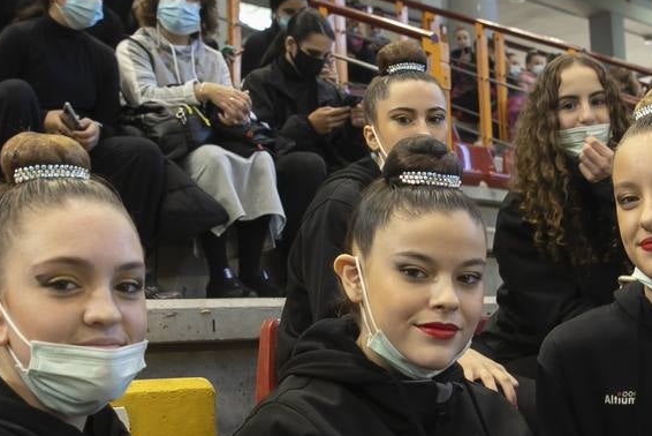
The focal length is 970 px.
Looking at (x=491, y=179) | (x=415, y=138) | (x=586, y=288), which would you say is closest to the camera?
(x=415, y=138)

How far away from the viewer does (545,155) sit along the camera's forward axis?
2421mm

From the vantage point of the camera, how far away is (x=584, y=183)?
7.80 feet

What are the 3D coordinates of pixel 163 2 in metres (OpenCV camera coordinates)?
(-0.64, -0.85, 4.14)

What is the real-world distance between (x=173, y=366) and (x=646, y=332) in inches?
61.4

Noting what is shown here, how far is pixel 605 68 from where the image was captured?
8.26 feet

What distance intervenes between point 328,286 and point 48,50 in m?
1.86

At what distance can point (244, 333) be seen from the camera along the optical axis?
300 cm

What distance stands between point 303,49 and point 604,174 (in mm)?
2189

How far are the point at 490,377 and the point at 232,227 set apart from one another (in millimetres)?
2133

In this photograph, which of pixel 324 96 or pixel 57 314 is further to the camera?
pixel 324 96

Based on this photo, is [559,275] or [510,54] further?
[510,54]

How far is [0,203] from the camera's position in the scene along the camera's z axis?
1.59 meters

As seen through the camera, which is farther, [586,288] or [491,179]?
[491,179]

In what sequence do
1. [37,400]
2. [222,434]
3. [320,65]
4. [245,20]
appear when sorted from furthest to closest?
[245,20] > [320,65] > [222,434] > [37,400]

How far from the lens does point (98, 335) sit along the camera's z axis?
150cm

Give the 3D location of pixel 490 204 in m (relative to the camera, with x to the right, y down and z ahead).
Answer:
(0.86, -0.07, 5.07)

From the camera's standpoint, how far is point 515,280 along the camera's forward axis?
2406mm

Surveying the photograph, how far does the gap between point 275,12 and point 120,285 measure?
338 cm

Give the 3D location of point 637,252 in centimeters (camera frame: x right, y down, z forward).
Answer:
(60, 6, 183)

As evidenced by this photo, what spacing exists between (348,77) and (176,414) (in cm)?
428

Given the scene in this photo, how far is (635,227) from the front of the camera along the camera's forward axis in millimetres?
1843

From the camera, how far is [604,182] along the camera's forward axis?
2335mm
